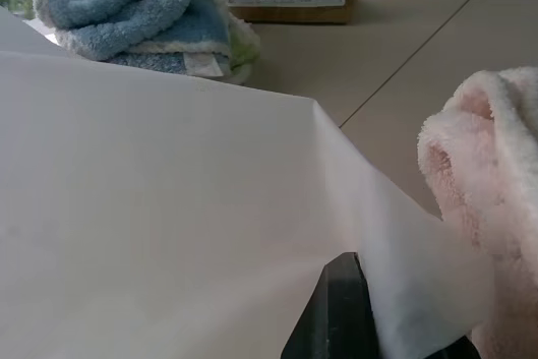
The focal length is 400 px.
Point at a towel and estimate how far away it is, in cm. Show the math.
Position in the image: (177, 34)
Edge pixels: (56, 35), (254, 35)
Apparent span = 254 - 56 = 198 px
True span ≈ 17.4 cm
Depth = focal length · true span / apparent span = 400 · 17.4 / 198 = 35.2 cm
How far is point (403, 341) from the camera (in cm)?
6.2
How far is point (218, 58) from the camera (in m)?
0.352
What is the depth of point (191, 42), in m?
0.334
